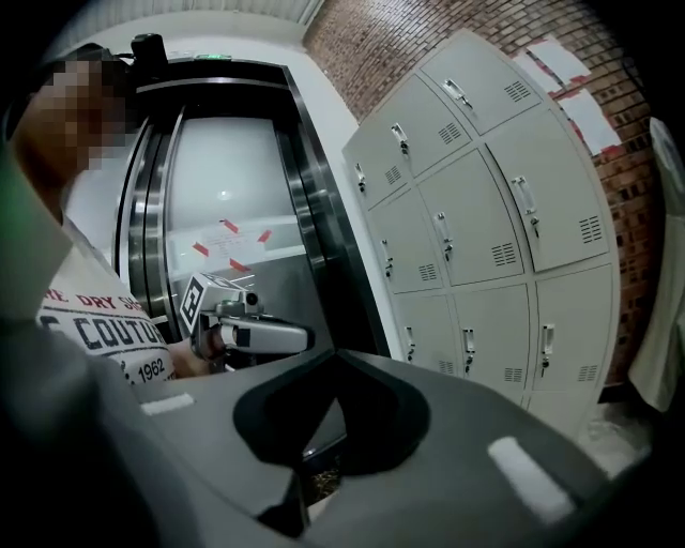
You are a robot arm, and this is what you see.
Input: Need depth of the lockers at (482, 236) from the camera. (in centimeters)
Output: 42.8
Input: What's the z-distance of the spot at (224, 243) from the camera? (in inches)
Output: 26.5
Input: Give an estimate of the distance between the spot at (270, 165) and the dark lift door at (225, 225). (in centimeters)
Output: 50.1
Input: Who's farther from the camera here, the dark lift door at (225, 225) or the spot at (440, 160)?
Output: dark lift door at (225, 225)
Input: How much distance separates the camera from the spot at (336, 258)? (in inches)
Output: 32.4
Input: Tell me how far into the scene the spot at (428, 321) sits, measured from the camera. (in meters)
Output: 0.658
